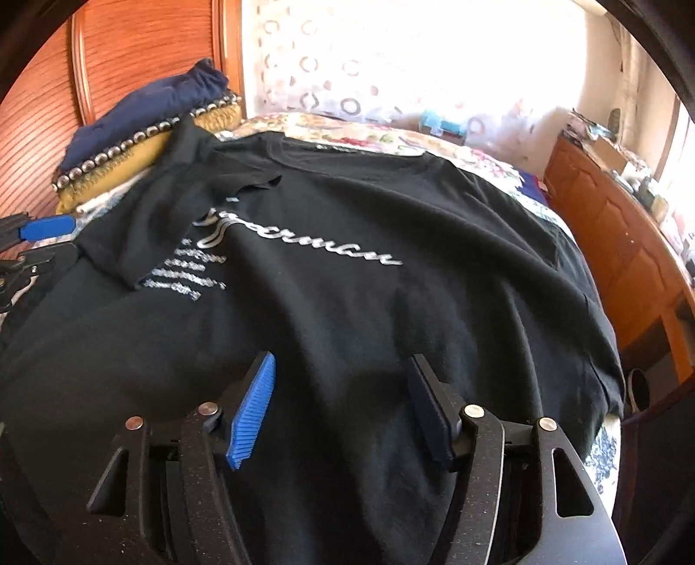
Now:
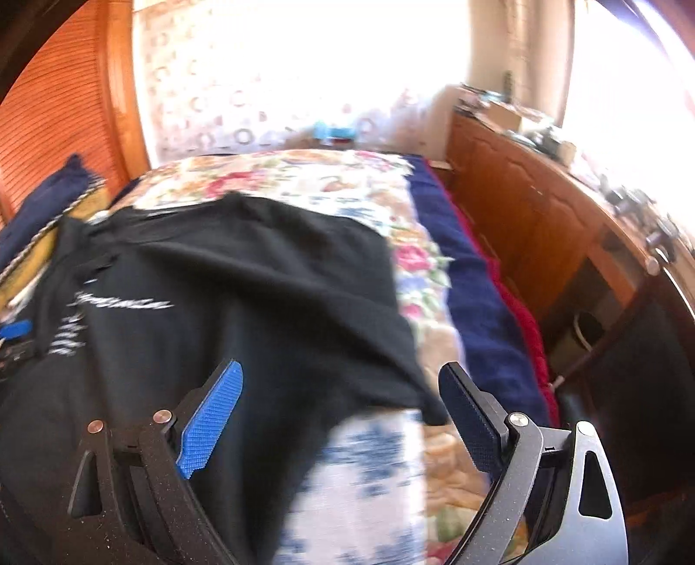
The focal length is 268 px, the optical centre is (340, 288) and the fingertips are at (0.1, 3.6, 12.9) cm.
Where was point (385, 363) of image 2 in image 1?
[607, 364]
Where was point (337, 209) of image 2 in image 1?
[536, 211]
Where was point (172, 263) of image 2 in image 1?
[380, 208]
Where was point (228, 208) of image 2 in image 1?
[436, 170]
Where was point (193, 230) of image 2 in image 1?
[393, 180]
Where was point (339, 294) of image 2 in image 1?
[582, 293]
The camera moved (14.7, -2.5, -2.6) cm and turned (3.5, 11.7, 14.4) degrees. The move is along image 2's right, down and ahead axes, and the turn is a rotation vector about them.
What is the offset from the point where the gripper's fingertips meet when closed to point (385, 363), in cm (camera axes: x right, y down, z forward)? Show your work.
Match in image 1: (607, 364)
Lens distortion: too large to triangulate
Depth by eye ~ 16.6 cm
Right of the camera ~ 2.9 cm
Down from the camera ~ 4.8 cm
Offset = (right, down, depth) - fingertips = (2.9, 4.8, 16.6) - (0.1, 3.6, 12.9) = (2.8, 1.2, 3.7) cm
Would the fingertips close on that exact spot? no
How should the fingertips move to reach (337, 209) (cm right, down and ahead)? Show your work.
Match in image 1: (536, 211)
Lens distortion: too large to triangulate
Depth by eye ~ 31.2 cm
Right of the camera ~ -0.3 cm
Down from the camera ~ -9.5 cm
Offset = (right, down, depth) - fingertips = (-0.3, -9.5, 31.2) - (0.1, 3.6, 12.9) = (-0.4, -13.1, 18.3) cm
Would the fingertips close on that exact spot? no
